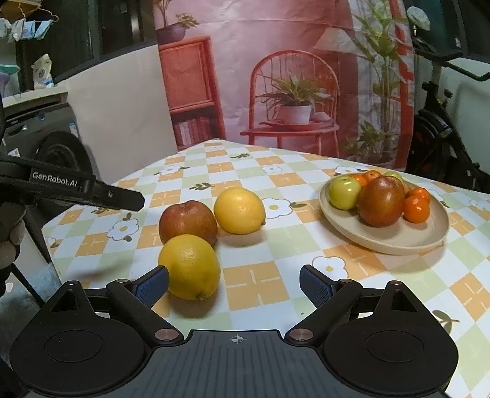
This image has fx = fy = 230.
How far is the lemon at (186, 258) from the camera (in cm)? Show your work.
True size: about 5.9 cm
Edge pixels: (177, 235), (203, 299)
Size in pixels = sqrt((203 - 177)^2 + (299 - 235)^2) = 69 px
Depth = focal length * true size / size in pixels = 230 * 5.9 / 69 = 19.7 cm
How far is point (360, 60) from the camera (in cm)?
74.4
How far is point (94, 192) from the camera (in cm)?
14.3
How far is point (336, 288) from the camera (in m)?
0.09
